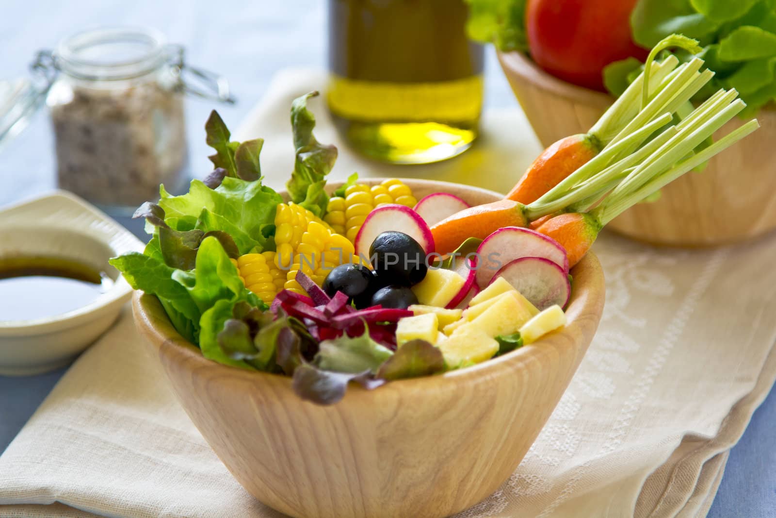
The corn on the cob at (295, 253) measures 3.8 cm across.
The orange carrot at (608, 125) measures 1.8 cm across.
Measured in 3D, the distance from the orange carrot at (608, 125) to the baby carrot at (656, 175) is 3.7 cm.
